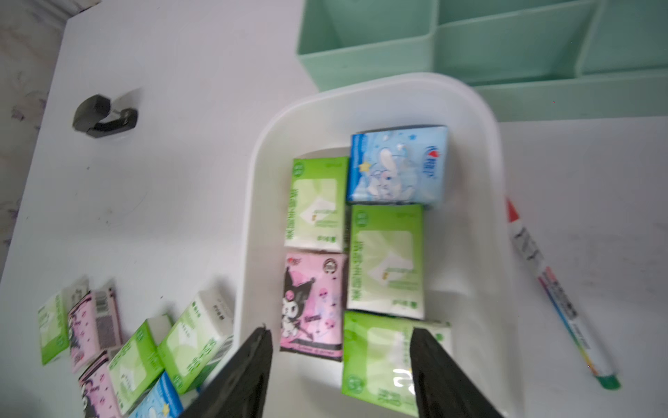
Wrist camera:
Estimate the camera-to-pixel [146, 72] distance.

35.7 cm

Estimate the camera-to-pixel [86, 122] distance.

34.0 cm

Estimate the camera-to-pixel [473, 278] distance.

17.0 cm

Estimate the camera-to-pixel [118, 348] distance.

26.8 cm

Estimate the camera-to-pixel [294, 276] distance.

18.5 cm

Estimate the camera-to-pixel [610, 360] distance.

13.6 cm

